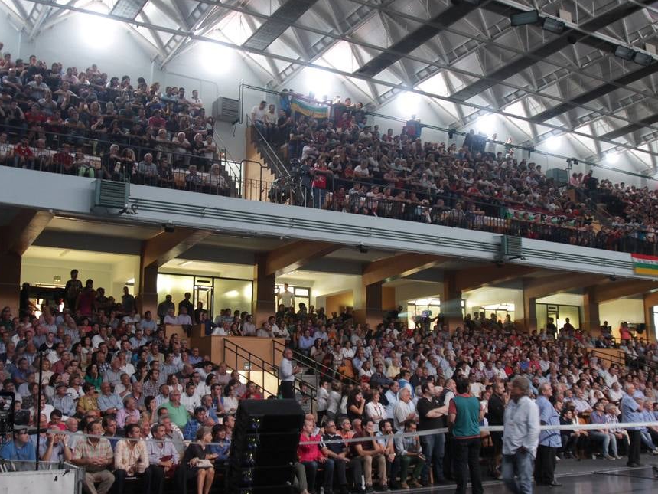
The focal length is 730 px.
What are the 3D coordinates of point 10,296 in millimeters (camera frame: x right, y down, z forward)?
(-7173, 1124, 16707)

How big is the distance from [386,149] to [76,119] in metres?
9.60

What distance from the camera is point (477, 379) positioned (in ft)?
52.7

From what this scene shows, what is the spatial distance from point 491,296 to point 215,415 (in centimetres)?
1703

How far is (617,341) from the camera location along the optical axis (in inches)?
1036

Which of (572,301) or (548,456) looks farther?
(572,301)

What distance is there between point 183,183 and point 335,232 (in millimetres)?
3855

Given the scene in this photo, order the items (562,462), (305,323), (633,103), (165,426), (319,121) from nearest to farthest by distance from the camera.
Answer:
(165,426), (562,462), (305,323), (319,121), (633,103)

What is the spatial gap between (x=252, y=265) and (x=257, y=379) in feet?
15.8

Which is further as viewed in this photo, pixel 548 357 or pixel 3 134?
pixel 548 357

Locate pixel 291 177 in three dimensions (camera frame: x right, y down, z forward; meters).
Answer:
(-0.95, -1.76, 18.43)

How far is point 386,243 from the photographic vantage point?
18518 millimetres

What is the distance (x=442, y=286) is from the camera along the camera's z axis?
953 inches

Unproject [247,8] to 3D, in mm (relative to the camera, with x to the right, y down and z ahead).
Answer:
(-2227, -6535, 20129)

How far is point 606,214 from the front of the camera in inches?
1090

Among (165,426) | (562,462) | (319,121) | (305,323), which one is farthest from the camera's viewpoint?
(319,121)

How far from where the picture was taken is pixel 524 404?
8.35 m

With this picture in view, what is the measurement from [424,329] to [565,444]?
21.5 ft

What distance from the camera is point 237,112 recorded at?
2233cm

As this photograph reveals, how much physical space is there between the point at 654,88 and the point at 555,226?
26.7ft

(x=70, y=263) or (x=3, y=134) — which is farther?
(x=70, y=263)

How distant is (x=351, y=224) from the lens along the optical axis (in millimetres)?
17872

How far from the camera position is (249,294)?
2136 cm
